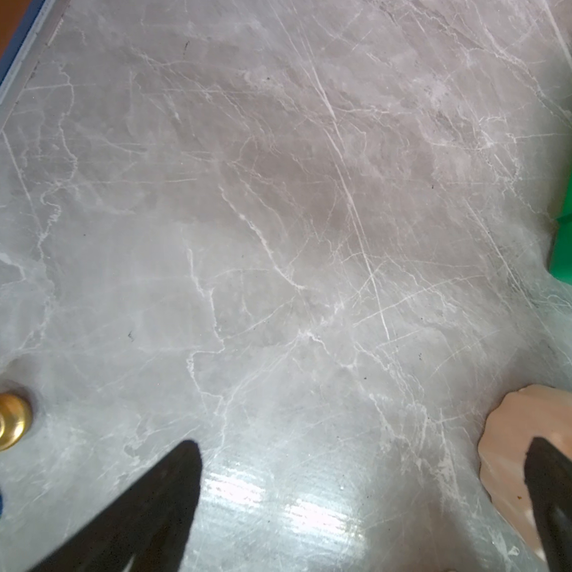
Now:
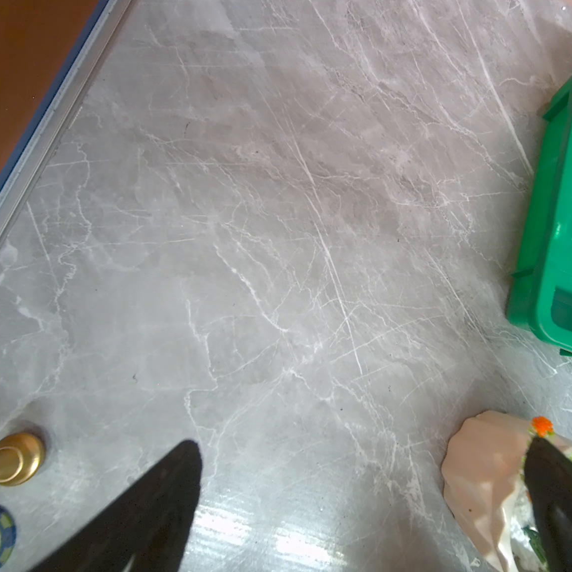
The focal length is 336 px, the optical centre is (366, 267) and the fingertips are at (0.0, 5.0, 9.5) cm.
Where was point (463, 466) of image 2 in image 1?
[505, 445]
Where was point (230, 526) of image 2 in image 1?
[240, 503]
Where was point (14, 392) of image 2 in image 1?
out of view
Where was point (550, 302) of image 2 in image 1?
out of view
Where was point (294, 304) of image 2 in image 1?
[311, 257]
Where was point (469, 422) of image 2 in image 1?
[511, 396]
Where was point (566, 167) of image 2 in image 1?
out of view
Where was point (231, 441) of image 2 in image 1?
[241, 409]
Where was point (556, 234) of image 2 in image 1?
out of view
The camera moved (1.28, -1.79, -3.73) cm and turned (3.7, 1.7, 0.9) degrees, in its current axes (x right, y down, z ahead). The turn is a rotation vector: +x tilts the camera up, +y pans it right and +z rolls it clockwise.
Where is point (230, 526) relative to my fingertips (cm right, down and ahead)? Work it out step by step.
Same point in image 1: (240, 503)
Lens distortion: small, but non-square pixels can throw off triangulation
Estimated depth ≈ 23.0 cm
Right of the camera ≈ -9.3 cm
Down from the camera ≈ 16.6 cm
From the fingertips = (right, down, depth) - fingertips = (-9.3, 16.6, 23.0) - (0.0, 5.0, 9.5) = (-9.3, 11.6, 13.5) cm
Between the fingers? no
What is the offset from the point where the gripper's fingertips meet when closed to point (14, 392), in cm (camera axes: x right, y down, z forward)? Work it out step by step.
Same point in image 1: out of view, so can't triangulate
Estimated depth ≈ 22.3 cm
Right of the camera ≈ -23.4 cm
Down from the camera ≈ 7.8 cm
From the fingertips = (right, down, depth) - fingertips = (-23.4, 7.8, 22.3) - (0.0, 5.0, 9.5) = (-23.4, 2.8, 12.8) cm
Between the fingers? no
